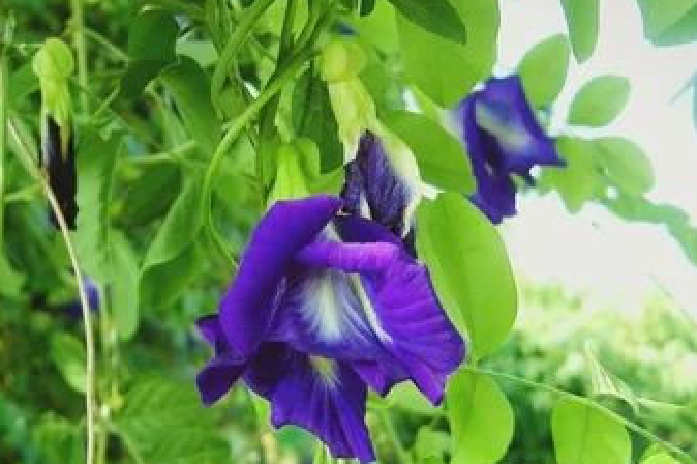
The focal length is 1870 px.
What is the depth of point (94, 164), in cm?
48.6
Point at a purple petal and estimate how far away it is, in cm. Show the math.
Location: (269, 268)
Endpoints: (228, 342), (309, 197)
Size in the image = sqrt((309 - 228)**2 + (342 - 197)**2) = 166 px
Physical size ~ 3.1 cm
Distance from the camera = focal length * physical size / size in the image = 1870 * 3.1 / 166 = 34.9 cm
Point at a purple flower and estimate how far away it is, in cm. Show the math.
Location: (327, 324)
Endpoints: (230, 286), (451, 371)
Size in the image = sqrt((451 - 230)**2 + (371 - 286)**2) = 237 px
Physical size ~ 4.6 cm
Distance from the camera = focal length * physical size / size in the image = 1870 * 4.6 / 237 = 36.3 cm
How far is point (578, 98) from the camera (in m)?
0.63
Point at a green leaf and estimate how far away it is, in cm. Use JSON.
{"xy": [468, 3], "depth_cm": 37.5}
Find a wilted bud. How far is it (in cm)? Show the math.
Location: (58, 125)
Endpoints: (50, 40), (71, 228)
Size in the image = sqrt((71 - 50)**2 + (228 - 40)**2) = 189 px
Physical size ~ 4.7 cm
Distance from the camera = focal length * physical size / size in the image = 1870 * 4.7 / 189 = 46.5 cm
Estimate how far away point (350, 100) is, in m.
0.38
